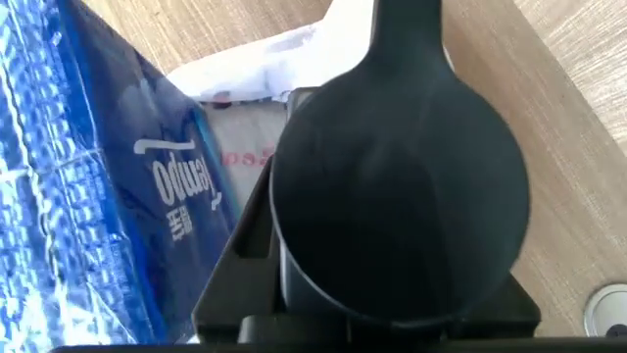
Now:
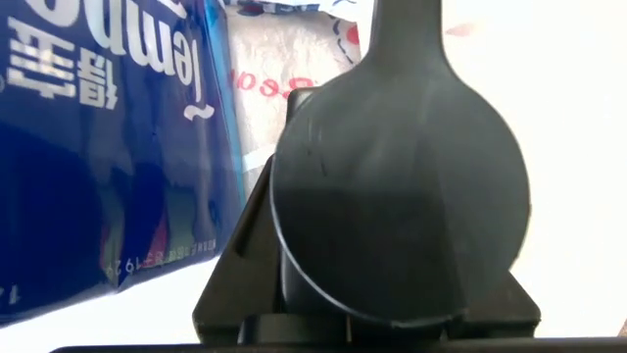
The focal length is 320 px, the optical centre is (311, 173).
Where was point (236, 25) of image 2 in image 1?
[214, 119]
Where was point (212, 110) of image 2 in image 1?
[220, 194]
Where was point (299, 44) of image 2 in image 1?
[262, 124]
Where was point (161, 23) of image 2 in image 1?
[189, 161]
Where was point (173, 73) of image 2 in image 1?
[202, 188]
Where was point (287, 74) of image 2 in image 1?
[259, 146]
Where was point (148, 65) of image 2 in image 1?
[193, 193]
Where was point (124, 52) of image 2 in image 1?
[186, 195]
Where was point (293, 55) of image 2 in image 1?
[260, 132]
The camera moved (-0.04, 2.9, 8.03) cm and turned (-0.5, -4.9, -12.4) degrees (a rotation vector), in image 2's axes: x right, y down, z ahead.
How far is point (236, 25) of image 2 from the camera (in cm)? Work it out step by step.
In image 1: (214, 119)
Lens distortion: small
With the camera's turn undone = (214, 119) rotated by (0.5, 4.9, 12.4) degrees = (257, 101)
Disparity in y = 101 - 25 = 76 px
Pixels from centre = 101 - 173 = -72 px
Depth = (focal length * move down - pixels from centre * move ahead) / disparity = (320 * 2.9 - (-72) * 8.03) / 76 = (928 - (-578.16)) / 76 = 1506.16 / 76 = 19.8 cm
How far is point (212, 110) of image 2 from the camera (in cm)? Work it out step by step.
In image 1: (220, 194)
Lens distortion: small
With the camera's turn undone = (220, 194) rotated by (0.5, 4.9, 12.4) degrees = (247, 174)
Disparity in y = 174 - 110 = 64 px
Pixels from centre = 174 - 173 = 1 px
Depth = (focal length * move down - pixels from centre * move ahead) / disparity = (320 * 2.9 - 1 * 8.03) / 64 = (928 - 8.03) / 64 = 919.97 / 64 = 14.4 cm
